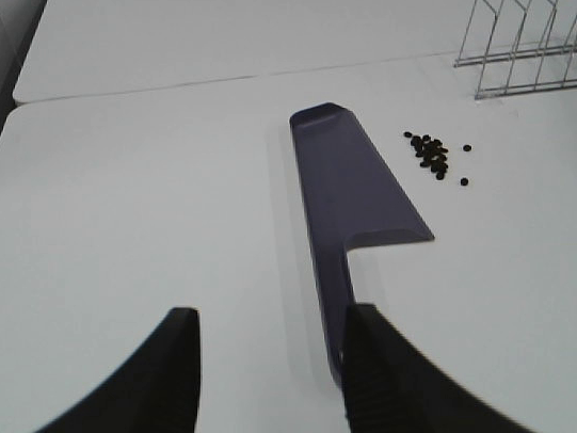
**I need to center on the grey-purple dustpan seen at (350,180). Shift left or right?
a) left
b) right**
b)

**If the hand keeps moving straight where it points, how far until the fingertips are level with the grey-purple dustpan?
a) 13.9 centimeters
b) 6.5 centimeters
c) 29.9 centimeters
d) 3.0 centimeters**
c)

